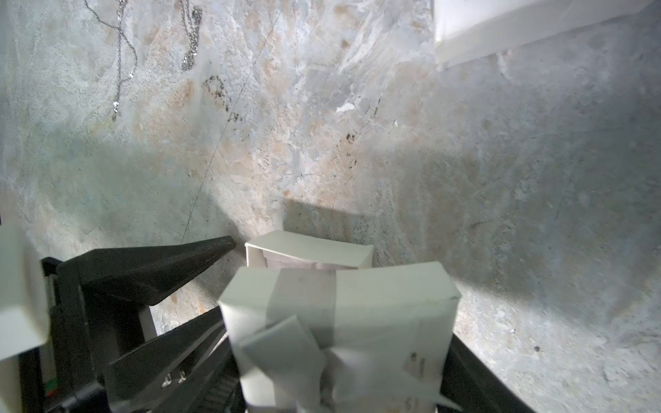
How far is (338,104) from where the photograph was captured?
0.14 meters

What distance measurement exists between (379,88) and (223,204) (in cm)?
14.2

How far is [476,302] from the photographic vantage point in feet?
0.41

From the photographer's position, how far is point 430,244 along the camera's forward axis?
0.13m

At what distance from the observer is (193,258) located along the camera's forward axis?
16.8cm

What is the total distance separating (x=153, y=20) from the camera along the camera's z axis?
0.19 meters

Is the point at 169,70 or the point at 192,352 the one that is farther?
the point at 169,70

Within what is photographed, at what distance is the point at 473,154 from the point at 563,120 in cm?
3.7

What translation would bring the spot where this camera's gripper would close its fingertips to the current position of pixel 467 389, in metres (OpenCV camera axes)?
(0.039, 0.003, -0.024)

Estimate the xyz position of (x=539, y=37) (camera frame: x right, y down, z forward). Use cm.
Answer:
(9.0, -6.9, 10.3)

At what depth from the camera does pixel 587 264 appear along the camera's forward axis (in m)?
0.11

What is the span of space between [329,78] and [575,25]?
0.375 ft

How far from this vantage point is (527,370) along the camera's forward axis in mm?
121

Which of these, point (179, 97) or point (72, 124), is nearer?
point (179, 97)

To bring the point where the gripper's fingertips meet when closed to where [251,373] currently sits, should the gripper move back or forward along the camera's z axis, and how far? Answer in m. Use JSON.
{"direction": "back", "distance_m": 0.019}

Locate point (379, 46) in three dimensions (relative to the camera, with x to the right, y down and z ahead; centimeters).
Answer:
(2.4, -8.1, 12.9)

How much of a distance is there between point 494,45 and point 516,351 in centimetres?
14.3

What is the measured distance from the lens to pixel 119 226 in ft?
0.81

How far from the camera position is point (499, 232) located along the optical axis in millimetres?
118

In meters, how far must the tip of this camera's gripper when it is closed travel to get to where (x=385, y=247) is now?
0.06

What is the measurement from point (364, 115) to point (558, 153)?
94 mm

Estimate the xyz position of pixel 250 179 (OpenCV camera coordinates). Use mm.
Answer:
(-64, -18, 174)

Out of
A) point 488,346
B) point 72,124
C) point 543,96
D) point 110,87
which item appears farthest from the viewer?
point 72,124

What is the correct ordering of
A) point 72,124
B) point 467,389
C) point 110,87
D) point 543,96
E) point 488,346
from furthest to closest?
point 72,124, point 110,87, point 488,346, point 543,96, point 467,389

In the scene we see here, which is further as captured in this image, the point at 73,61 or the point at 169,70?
the point at 73,61

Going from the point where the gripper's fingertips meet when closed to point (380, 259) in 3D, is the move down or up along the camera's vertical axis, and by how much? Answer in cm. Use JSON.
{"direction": "up", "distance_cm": 1.9}

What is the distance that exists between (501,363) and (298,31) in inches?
8.43
